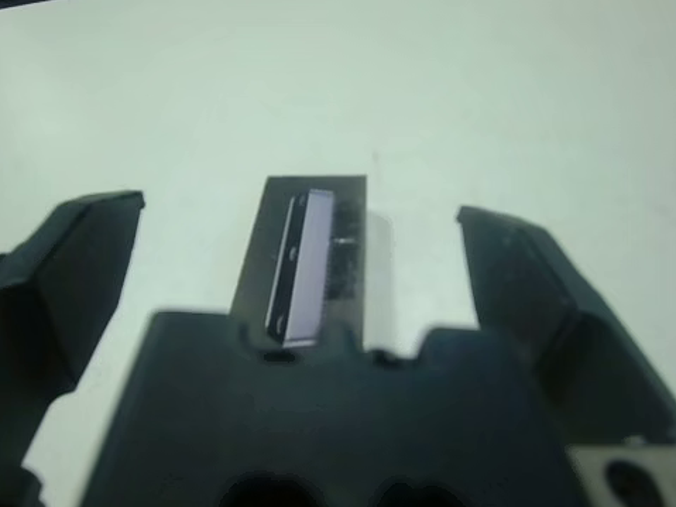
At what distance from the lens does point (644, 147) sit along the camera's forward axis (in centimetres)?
25.5

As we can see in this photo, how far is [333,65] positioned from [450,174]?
16.7 centimetres

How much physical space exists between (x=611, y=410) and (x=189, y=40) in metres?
0.461

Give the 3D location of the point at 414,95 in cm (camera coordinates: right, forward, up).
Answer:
(5.6, 30.9, 11.7)

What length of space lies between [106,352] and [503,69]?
1.080ft

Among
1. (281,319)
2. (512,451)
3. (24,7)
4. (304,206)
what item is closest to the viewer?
(512,451)

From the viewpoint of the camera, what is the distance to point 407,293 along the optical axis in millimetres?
196

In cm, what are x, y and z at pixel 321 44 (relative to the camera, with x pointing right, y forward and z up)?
(-1.6, 38.0, 19.4)

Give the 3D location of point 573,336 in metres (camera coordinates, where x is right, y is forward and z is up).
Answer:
(0.040, 0.075, -0.014)

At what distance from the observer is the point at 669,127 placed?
0.874ft

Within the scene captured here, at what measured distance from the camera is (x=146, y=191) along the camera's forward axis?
0.255 meters

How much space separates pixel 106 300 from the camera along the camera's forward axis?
0.089 m

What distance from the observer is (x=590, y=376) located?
7.3 cm

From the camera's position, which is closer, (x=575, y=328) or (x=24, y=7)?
(x=575, y=328)

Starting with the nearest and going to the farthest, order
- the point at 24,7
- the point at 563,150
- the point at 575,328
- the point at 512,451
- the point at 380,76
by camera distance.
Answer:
the point at 512,451 → the point at 575,328 → the point at 563,150 → the point at 380,76 → the point at 24,7

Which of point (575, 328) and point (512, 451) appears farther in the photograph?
point (575, 328)

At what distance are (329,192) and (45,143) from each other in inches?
9.47

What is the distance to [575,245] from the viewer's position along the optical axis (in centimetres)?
21.0

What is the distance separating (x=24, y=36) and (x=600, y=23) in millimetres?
609

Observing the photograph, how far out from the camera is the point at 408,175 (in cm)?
25.1

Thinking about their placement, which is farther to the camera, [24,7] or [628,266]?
[24,7]

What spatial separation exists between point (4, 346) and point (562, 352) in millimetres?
94

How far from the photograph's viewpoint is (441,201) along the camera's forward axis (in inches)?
9.24
